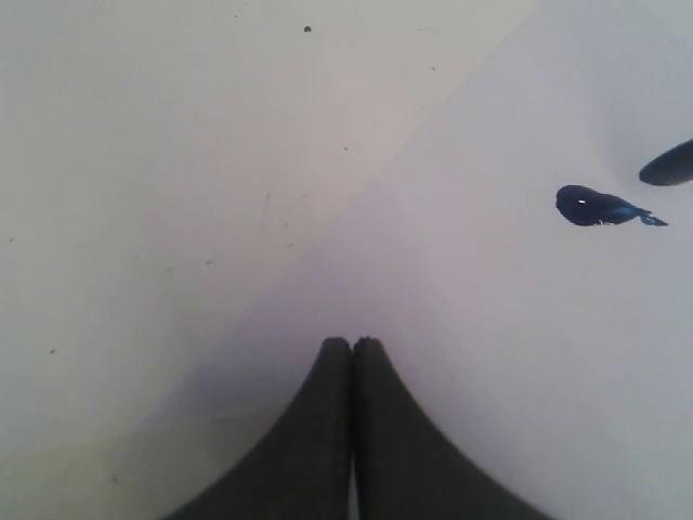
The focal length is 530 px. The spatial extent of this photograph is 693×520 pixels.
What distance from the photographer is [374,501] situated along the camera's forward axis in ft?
0.207

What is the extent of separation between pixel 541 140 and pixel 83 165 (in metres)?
0.160

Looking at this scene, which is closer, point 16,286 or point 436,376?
point 16,286

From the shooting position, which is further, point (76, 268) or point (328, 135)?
point (328, 135)

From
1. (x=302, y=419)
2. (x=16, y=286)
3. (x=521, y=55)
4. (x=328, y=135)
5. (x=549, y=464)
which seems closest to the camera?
(x=302, y=419)

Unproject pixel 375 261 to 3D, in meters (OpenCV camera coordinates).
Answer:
(0.009, 0.008, 0.157)

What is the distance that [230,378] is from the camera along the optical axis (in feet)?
0.414

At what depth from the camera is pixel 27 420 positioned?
0.109m

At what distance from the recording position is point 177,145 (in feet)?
0.494

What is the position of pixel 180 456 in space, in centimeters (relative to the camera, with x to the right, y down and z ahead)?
(-3.5, 4.7, 11.5)

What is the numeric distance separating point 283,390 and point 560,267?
10.5 cm

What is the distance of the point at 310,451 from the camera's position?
0.074 metres

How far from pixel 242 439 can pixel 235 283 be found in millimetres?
38

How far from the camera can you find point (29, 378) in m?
0.112

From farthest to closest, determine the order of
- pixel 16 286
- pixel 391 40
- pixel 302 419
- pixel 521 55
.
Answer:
pixel 521 55, pixel 391 40, pixel 16 286, pixel 302 419

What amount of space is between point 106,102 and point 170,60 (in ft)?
0.084

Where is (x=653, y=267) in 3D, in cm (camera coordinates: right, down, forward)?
(11.2, 1.1, 19.5)

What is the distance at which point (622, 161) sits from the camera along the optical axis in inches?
8.54

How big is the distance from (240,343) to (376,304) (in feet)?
0.131

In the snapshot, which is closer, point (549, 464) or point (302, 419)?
point (302, 419)

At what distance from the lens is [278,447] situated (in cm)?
7.5

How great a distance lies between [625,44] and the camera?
0.259 meters

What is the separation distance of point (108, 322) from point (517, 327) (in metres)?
0.114
